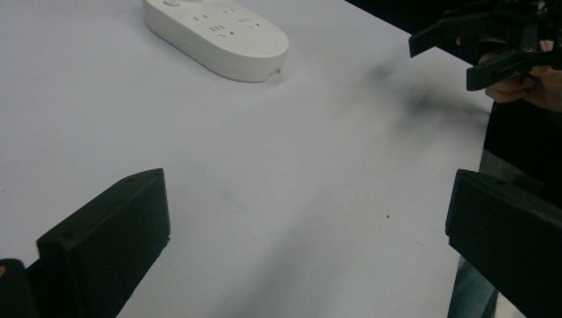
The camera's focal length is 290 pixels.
Prompt: Estimate the distance between the camera and the point at (443, 151).
A. 70 millimeters B. 147 millimeters C. 308 millimeters D. 645 millimeters
Response: C

Prompt: Find the depth of the point at (487, 54).
A. 552 millimeters B. 316 millimeters
Response: B

Prompt: What's nearer the camera in this picture, the point at (157, 194) or the point at (78, 171)?
A. the point at (157, 194) B. the point at (78, 171)
Response: A

Prompt: Are the camera and the point at (463, 192) less than 37 millimeters apart?
A. Yes B. No
Response: B

